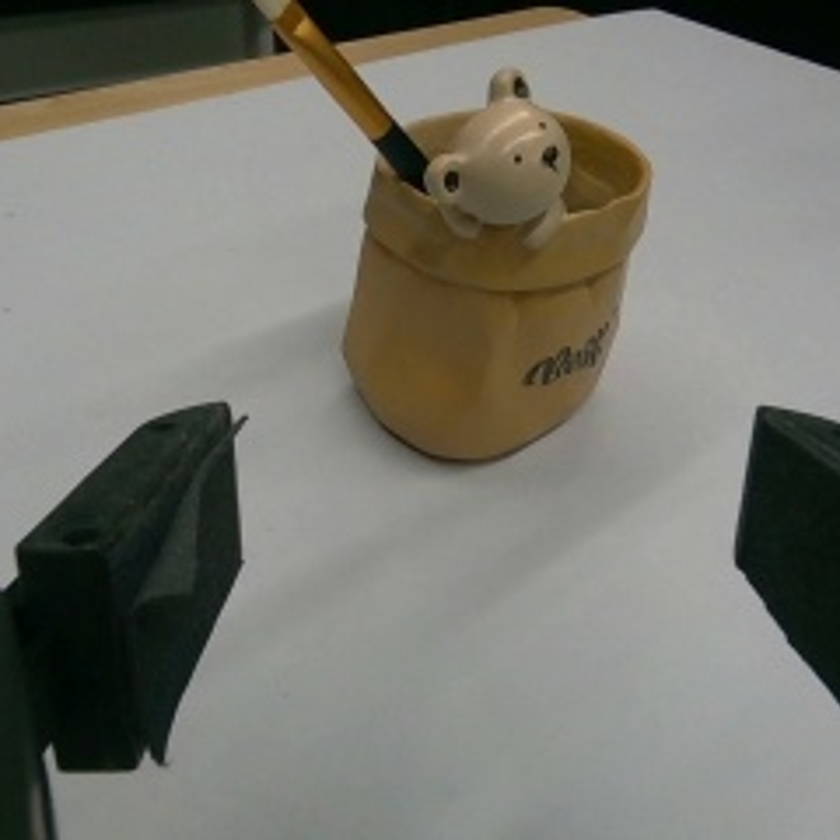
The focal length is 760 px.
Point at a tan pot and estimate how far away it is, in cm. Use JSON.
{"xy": [481, 330], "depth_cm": 19.6}
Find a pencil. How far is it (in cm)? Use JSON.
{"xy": [316, 43], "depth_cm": 15.5}
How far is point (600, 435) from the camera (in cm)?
24.3
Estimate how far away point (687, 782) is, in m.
0.164
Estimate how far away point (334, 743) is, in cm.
16.5
